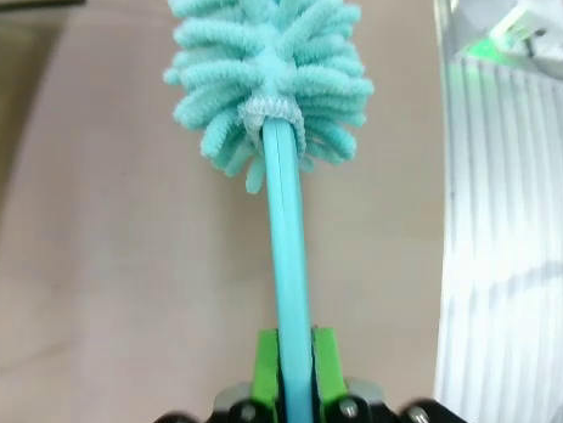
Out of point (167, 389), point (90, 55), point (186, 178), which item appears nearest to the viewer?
point (167, 389)

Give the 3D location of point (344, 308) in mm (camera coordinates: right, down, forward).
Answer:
(53, 80, 360)

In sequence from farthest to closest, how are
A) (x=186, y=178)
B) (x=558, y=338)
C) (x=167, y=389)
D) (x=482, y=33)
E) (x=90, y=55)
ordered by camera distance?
(x=482, y=33)
(x=558, y=338)
(x=90, y=55)
(x=186, y=178)
(x=167, y=389)

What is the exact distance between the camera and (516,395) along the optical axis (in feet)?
1.576

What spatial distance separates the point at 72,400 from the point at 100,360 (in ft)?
0.147

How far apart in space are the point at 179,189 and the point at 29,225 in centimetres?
14.4

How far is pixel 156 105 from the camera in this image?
15.64 inches

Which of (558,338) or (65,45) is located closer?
(65,45)

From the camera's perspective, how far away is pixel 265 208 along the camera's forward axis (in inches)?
14.89

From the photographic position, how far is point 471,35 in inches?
24.70

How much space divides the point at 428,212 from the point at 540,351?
302 mm

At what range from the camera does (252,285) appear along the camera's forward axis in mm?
359

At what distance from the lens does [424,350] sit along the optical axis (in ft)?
1.163

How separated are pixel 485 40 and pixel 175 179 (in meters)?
0.547

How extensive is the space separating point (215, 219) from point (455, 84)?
1.438 feet

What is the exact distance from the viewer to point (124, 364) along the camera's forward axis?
1.087 ft

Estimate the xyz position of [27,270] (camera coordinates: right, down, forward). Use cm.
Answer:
(-22.5, 5.1, 34.4)

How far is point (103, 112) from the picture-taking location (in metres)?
0.392

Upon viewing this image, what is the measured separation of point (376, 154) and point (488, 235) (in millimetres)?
246

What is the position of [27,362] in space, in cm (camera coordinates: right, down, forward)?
(-21.9, 12.9, 32.2)

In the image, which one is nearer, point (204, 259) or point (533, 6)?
point (204, 259)

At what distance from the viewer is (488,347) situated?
1.633 feet

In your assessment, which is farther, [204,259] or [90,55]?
[90,55]
